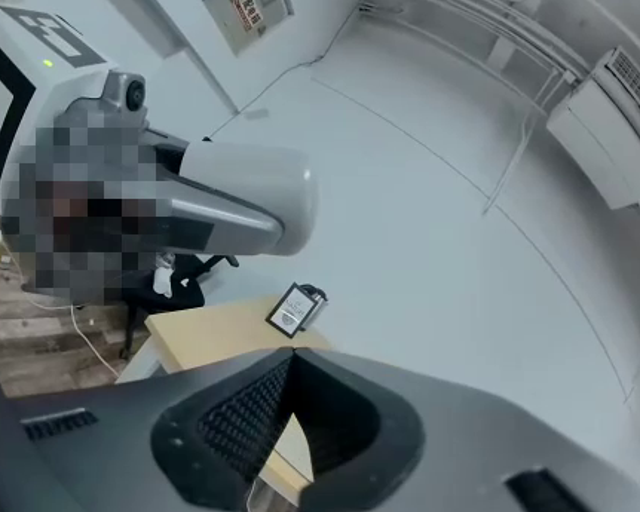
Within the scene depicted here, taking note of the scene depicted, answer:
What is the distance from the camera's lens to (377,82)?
1.487 metres

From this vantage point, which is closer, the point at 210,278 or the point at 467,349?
the point at 467,349

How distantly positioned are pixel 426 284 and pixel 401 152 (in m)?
0.889

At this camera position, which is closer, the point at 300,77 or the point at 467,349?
the point at 467,349

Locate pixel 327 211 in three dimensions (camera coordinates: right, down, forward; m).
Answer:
(0.052, -0.290, 1.447)

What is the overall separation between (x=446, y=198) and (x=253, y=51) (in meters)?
1.667

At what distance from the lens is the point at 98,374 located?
2.322 feet

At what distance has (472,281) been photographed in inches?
51.59

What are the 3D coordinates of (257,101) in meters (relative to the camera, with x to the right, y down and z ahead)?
(-0.477, -1.251, 1.525)

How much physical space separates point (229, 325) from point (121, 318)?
0.995 meters

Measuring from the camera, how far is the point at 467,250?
1331mm

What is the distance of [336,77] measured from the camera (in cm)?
153.6

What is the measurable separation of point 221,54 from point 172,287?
150.0 centimetres

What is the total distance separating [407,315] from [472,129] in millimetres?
1406

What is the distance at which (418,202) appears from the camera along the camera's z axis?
139.3cm

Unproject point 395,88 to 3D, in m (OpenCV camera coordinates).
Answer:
(0.628, -1.288, 1.467)

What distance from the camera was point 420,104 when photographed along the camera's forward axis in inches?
56.48

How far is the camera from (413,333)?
1.325 metres

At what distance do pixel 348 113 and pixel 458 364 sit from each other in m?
1.877

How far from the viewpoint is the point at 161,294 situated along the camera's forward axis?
950 millimetres

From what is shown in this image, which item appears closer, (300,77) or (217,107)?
(217,107)

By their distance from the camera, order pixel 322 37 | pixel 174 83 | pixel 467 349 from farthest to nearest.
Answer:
pixel 322 37 → pixel 467 349 → pixel 174 83

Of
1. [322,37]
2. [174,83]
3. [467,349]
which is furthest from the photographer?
[322,37]
